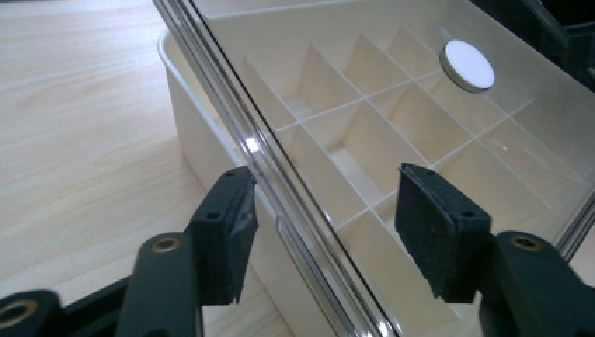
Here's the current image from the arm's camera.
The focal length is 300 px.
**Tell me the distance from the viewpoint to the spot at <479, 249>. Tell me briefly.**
Somewhere near 69mm.

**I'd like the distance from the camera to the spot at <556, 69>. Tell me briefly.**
I'd say 249mm.

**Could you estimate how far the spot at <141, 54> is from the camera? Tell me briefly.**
The depth is 243mm.

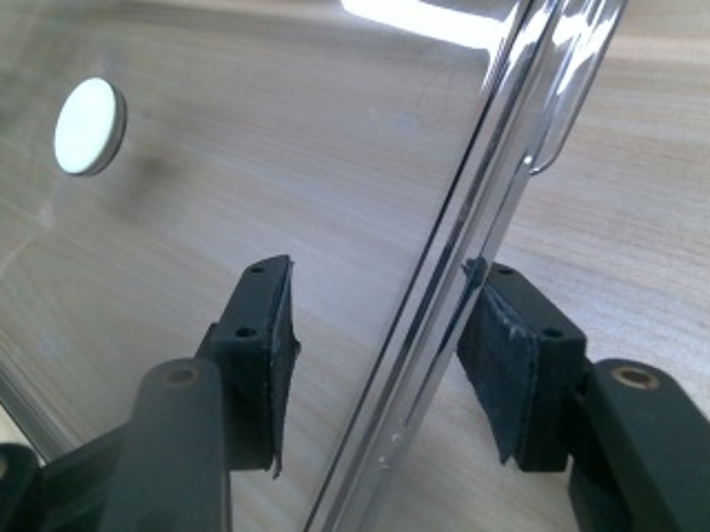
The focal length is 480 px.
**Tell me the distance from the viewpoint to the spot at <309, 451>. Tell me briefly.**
Somewhere near 124mm.

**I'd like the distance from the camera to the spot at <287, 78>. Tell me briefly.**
I'd say 184mm.

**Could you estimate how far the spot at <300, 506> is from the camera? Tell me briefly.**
The depth is 119mm.

